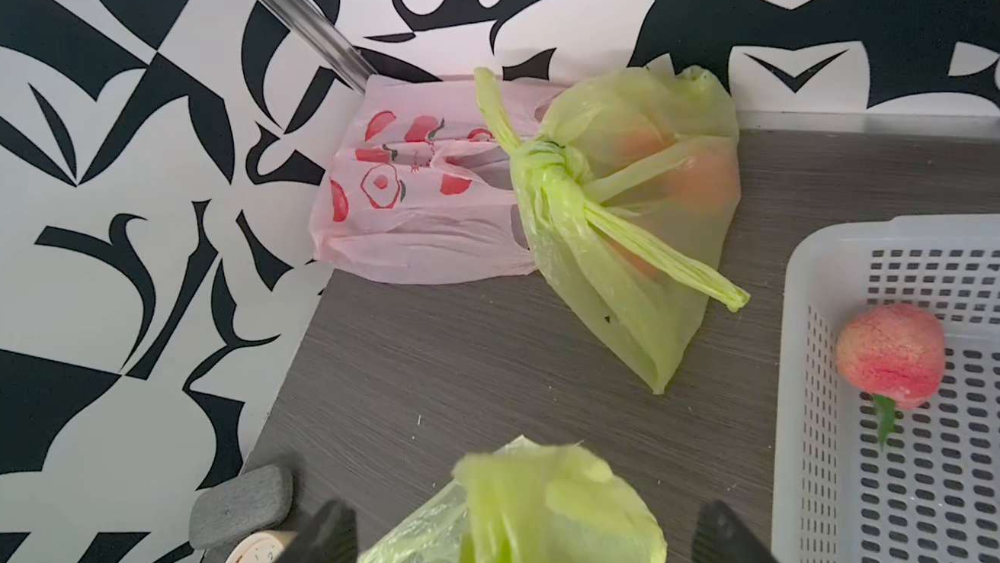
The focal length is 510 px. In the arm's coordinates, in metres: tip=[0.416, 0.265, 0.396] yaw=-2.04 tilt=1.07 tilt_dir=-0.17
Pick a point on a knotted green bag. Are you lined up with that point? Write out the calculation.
Knotted green bag: pixel (624, 215)
Spot straight below the gripper: (775, 552)
Offset right in the image ≈ -0.049 m
Offset up in the image ≈ 0.205 m
Image right, in the arm's axes = (cos(yaw), sin(yaw)) = (cos(-2.04), sin(-2.04)) = (-0.452, -0.892)
Image up, in the arm's axes = (-sin(yaw), cos(yaw)) = (0.892, -0.452)
Move = offset right * image right + offset up * image up = -0.049 * (-0.452, -0.892) + 0.205 * (0.892, -0.452) = (0.205, -0.049) m
Goal = tip + move = (0.416, 0.265) + (0.205, -0.049) = (0.621, 0.216) m
Length of the move = sqrt(0.205^2 + (-0.049)^2) = 0.211 m
Lined up (within 0.02 m)? 0.211 >= 0.02, so no
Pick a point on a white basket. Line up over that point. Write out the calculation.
White basket: pixel (792, 406)
Spot straight below the gripper: (775, 552)
Offset right in the image ≈ 0.037 m
Offset up in the image ≈ 0.071 m
Image right, in the arm's axes = (cos(yaw), sin(yaw)) = (cos(-2.04), sin(-2.04)) = (-0.452, -0.892)
Image up, in the arm's axes = (-sin(yaw), cos(yaw)) = (0.892, -0.452)
Move = offset right * image right + offset up * image up = 0.037 * (-0.452, -0.892) + 0.071 * (0.892, -0.452) = (0.047, -0.065) m
Goal = tip + move = (0.416, 0.265) + (0.047, -0.065) = (0.463, 0.200) m
Length of the move = sqrt(0.047^2 + (-0.065)^2) = 0.080 m
Lined up before the move (within 0.02 m)? 0.080 >= 0.02, so no
